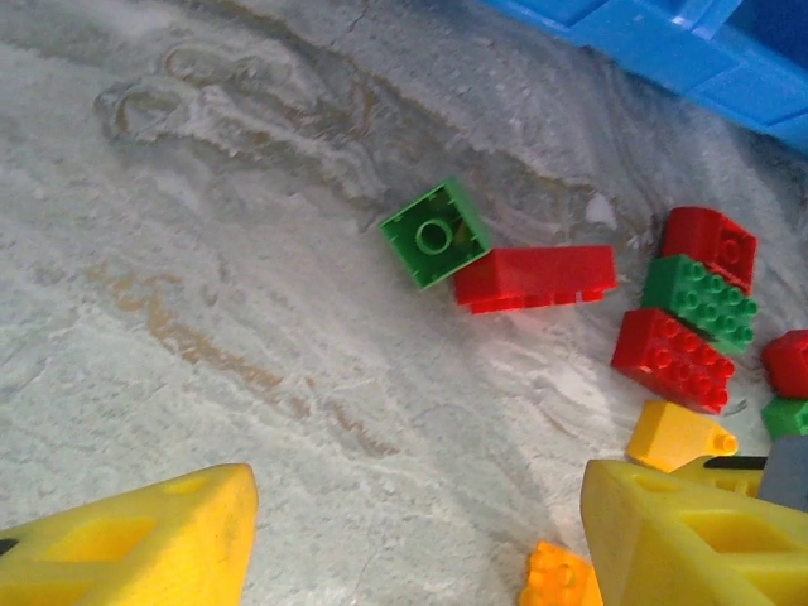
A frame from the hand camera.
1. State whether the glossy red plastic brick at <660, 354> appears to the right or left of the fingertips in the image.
right
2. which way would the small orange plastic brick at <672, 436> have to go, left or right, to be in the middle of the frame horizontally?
left
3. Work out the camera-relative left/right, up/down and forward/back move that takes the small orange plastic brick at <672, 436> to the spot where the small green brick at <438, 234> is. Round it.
left by 0.12 meters; up by 0.09 meters; back by 0.04 meters
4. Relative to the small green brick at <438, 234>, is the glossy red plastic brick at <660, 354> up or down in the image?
down
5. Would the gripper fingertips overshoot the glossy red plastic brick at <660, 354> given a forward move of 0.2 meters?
yep
